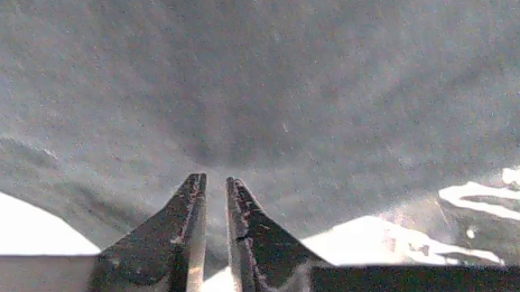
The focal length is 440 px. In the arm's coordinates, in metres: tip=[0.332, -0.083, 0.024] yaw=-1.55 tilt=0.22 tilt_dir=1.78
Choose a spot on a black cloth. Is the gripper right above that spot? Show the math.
Black cloth: pixel (231, 26)
Spot straight below the gripper: (225, 152)
Offset right in the picture ≈ 0.001 m
Offset up in the picture ≈ 0.058 m
Picture right, in the arm's axes = (cos(yaw), sin(yaw)) = (cos(-1.55), sin(-1.55)) = (0.021, -1.000)
Picture up, in the arm's axes = (-sin(yaw), cos(yaw)) = (1.000, 0.021)
Move = offset right * picture right + offset up * picture up = 0.001 * (0.021, -1.000) + 0.058 * (1.000, 0.021) = (0.058, 0.000) m
Goal = tip + move = (0.332, -0.083) + (0.058, 0.000) = (0.390, -0.083) m
Distance to move = sqrt(0.058^2 + 0.000^2) = 0.058 m
Lined up (within 0.02 m)? 0.058 >= 0.02, so no
